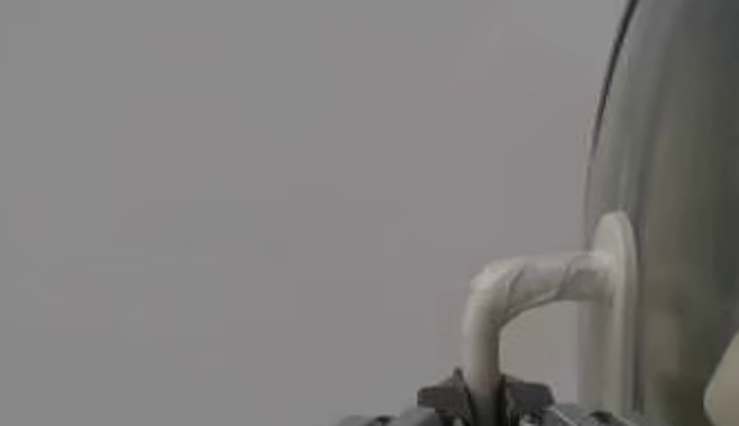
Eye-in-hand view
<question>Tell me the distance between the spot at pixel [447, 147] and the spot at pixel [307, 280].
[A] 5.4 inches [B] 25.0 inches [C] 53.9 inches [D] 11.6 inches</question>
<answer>[A]</answer>
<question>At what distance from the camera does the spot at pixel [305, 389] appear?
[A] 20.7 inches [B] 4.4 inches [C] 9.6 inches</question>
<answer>[A]</answer>
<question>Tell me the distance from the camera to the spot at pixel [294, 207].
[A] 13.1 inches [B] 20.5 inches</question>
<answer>[B]</answer>
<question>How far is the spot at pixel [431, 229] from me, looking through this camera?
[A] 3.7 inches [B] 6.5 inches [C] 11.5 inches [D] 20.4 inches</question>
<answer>[D]</answer>
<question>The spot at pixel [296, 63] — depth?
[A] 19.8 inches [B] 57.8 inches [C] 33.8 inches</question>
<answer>[A]</answer>
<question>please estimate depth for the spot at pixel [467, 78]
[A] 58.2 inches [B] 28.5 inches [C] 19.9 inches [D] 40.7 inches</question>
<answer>[C]</answer>
